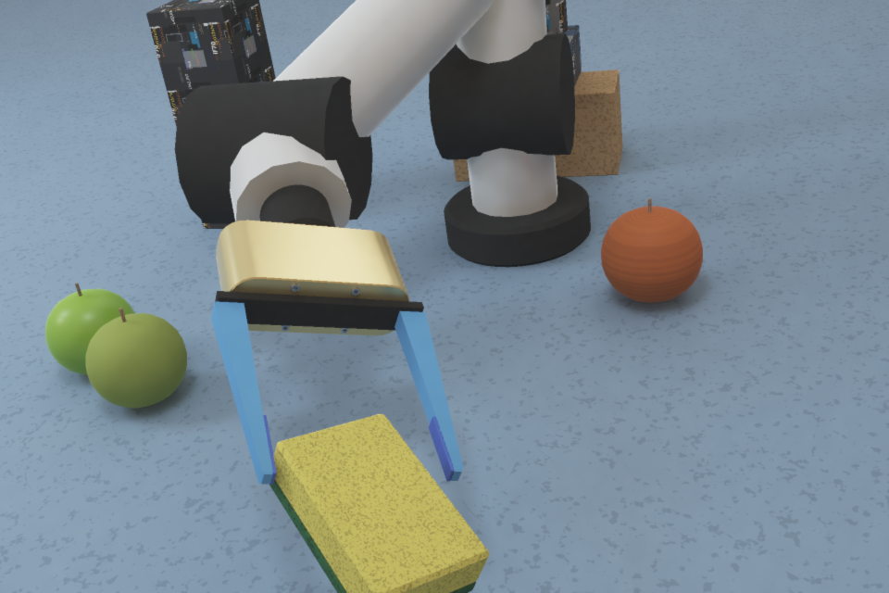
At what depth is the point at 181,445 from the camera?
64.6cm

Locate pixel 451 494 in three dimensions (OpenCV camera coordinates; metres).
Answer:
(0.004, 0.113, 0.567)

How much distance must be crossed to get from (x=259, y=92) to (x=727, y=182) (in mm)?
460

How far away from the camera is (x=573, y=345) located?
27.23 inches

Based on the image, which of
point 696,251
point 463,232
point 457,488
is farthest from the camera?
point 463,232

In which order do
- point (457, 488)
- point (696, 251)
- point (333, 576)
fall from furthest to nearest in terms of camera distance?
point (696, 251) → point (457, 488) → point (333, 576)

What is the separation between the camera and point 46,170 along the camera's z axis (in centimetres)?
119.6

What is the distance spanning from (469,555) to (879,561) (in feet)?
0.689

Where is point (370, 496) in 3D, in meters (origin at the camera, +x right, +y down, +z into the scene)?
(-0.032, 0.087, 0.433)

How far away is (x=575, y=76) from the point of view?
37.30 inches

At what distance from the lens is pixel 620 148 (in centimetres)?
98.7

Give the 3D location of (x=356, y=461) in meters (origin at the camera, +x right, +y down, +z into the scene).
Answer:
(-0.039, 0.074, 0.447)

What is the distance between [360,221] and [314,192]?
12.99 inches

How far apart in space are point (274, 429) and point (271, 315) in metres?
0.138

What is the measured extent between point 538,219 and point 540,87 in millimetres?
109

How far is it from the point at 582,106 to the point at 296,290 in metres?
0.477

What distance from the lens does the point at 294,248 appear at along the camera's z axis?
554 millimetres

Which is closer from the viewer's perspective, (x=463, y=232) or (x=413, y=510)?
(x=413, y=510)

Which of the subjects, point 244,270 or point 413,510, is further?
point 244,270

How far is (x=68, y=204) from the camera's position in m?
1.081

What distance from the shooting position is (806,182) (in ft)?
2.892

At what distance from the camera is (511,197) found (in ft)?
2.639

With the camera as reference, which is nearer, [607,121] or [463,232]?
[463,232]
